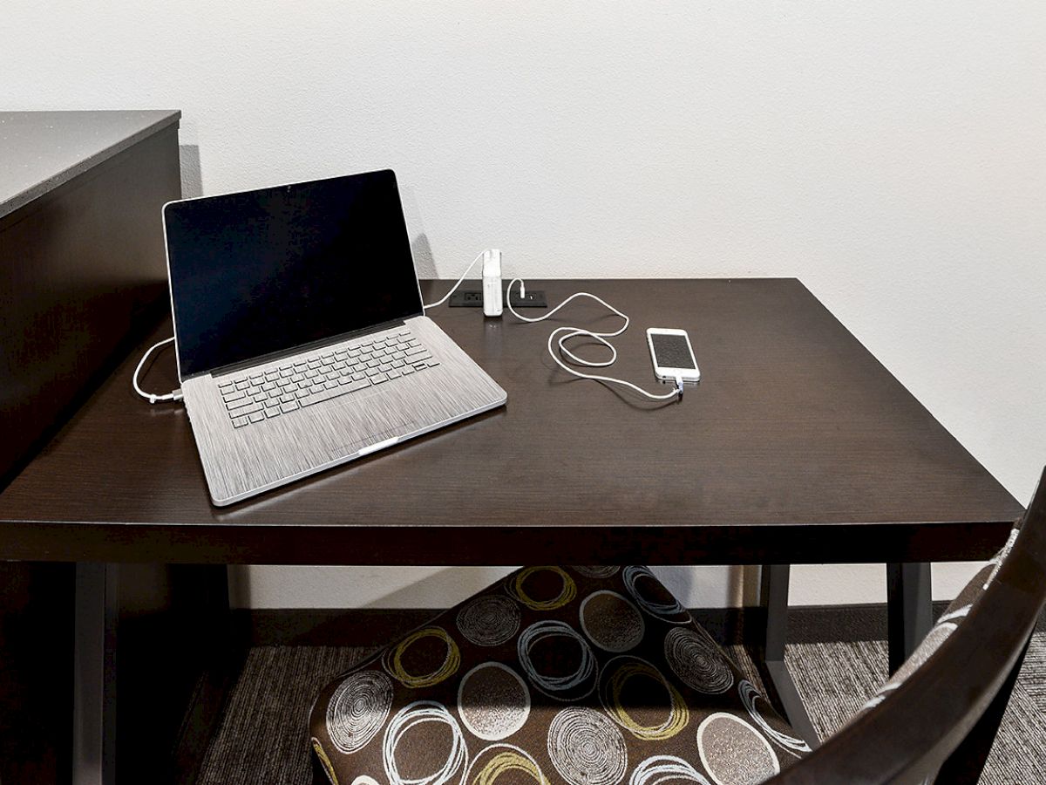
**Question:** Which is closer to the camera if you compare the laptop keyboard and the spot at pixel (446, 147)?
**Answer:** laptop keyboard

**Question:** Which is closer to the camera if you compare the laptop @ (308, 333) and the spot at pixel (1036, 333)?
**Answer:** laptop @ (308, 333)

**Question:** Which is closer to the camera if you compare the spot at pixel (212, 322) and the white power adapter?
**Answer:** spot at pixel (212, 322)

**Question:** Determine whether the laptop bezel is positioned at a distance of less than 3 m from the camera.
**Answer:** Yes

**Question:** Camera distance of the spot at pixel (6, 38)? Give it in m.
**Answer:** 1.66

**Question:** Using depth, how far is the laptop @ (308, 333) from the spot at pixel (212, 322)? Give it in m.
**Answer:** 0.13

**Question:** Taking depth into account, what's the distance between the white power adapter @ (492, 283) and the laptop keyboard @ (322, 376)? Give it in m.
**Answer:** 0.33

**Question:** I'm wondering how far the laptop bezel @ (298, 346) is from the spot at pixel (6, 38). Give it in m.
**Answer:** 0.66

